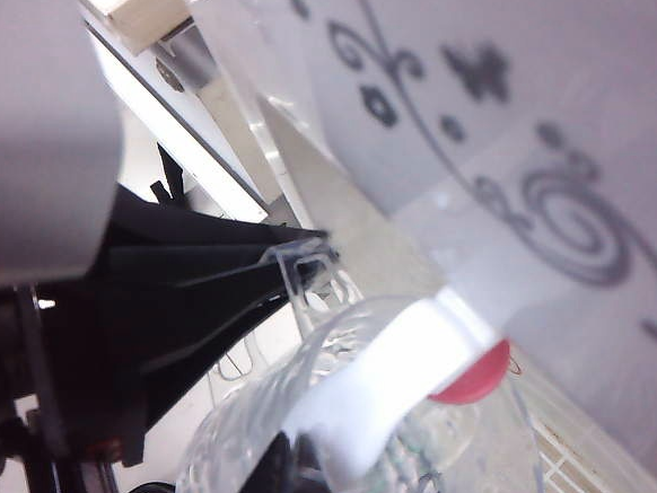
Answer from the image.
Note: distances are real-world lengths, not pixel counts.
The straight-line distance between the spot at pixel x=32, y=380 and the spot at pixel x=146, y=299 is 2.9 centimeters.
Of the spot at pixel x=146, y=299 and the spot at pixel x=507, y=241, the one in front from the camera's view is the spot at pixel x=507, y=241.
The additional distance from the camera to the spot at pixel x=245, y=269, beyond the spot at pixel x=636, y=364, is 9.4 centimeters.
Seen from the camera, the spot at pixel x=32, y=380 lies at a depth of 10.5 centimeters.
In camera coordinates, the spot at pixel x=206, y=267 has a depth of 14.3 centimeters.
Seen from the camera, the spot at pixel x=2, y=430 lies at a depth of 10.7 centimeters.
